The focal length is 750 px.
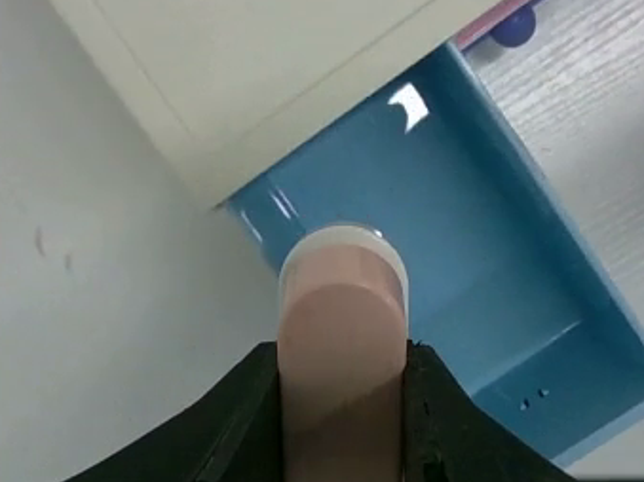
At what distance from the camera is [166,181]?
358 millimetres

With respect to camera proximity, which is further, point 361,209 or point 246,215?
point 361,209

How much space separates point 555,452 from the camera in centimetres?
20.2

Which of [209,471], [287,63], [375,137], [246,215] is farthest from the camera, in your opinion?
[375,137]

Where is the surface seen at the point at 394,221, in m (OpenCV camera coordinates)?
(0.026, -0.007, 0.268)

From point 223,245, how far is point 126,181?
5.5 cm

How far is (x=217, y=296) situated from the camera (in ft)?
1.189

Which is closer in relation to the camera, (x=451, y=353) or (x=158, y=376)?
(x=451, y=353)

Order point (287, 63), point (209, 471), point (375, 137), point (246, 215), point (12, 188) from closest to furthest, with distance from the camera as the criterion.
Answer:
point (209, 471)
point (287, 63)
point (246, 215)
point (375, 137)
point (12, 188)

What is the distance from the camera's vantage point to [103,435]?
37.8cm

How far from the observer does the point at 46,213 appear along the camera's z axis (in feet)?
1.204

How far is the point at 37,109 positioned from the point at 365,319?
28.7cm

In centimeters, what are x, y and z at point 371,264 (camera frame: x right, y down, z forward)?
(0.9, 0.4, 12.8)

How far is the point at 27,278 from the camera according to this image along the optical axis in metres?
0.372

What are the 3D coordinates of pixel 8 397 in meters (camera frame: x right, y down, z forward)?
(-0.157, 0.079, 0.381)

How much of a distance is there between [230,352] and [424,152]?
0.512 feet

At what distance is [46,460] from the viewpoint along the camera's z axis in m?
0.383

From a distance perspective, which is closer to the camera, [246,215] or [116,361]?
[246,215]

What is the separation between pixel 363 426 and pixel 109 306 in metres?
0.266

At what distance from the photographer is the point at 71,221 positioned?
1.201ft

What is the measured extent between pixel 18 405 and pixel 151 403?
0.224ft

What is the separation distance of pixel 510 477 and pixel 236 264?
0.289 m

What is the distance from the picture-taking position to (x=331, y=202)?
0.266m
